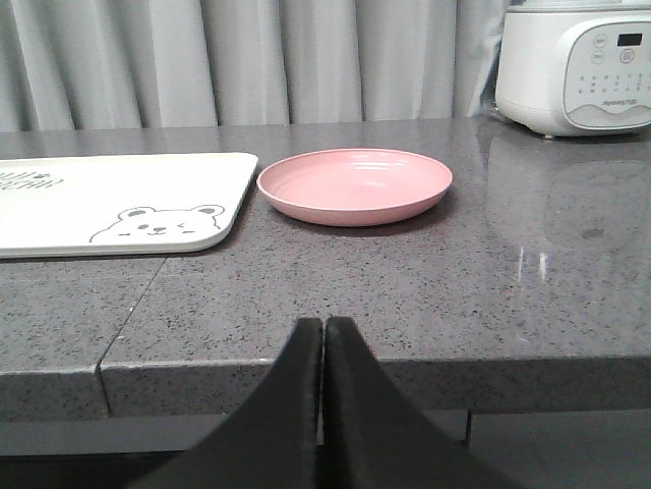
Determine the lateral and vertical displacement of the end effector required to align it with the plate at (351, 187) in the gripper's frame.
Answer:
Right: 34 mm, then down: 84 mm.
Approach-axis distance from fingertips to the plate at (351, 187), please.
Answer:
426 mm.
